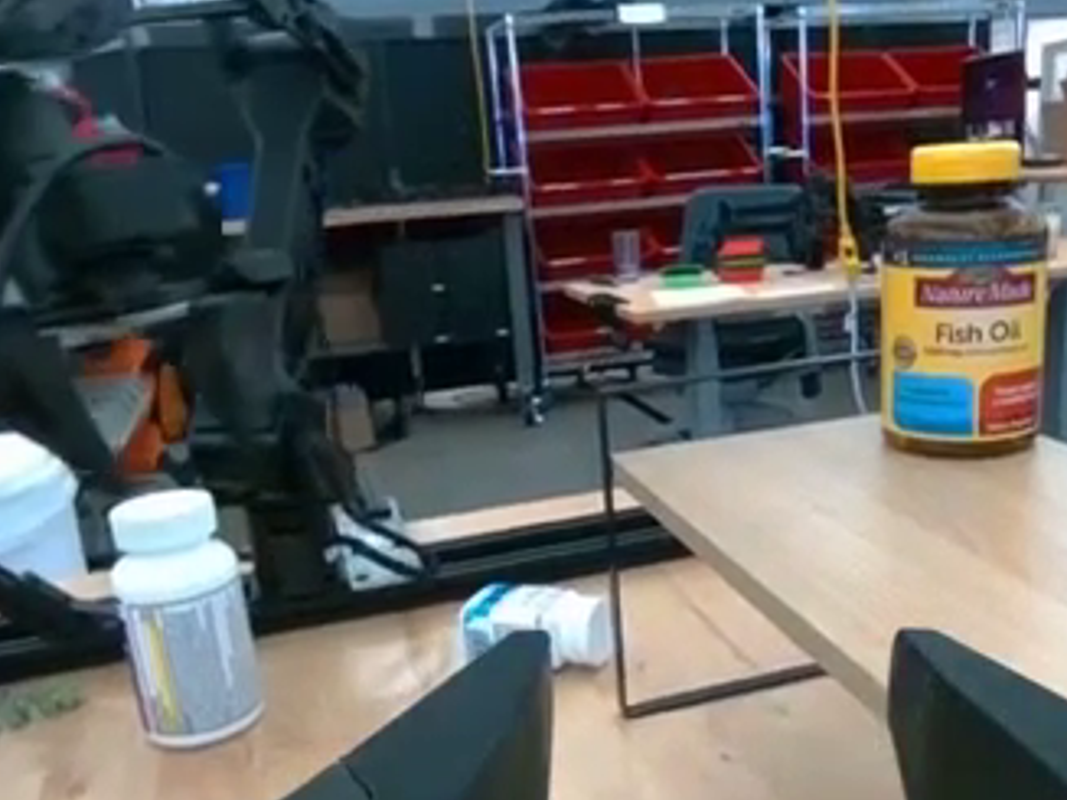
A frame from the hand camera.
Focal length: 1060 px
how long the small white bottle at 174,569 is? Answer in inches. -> 5.4 in.
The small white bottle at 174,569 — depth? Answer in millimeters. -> 537 mm.
